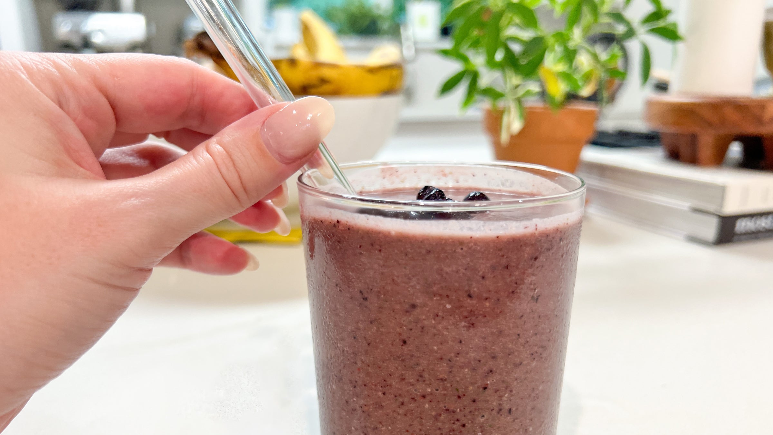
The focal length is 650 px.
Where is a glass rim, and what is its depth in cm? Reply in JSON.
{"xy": [446, 204], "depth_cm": 20.2}
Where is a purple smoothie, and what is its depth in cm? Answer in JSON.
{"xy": [438, 321], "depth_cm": 21.1}
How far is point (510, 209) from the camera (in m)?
0.20
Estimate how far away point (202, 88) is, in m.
0.31
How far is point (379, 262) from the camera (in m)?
0.21
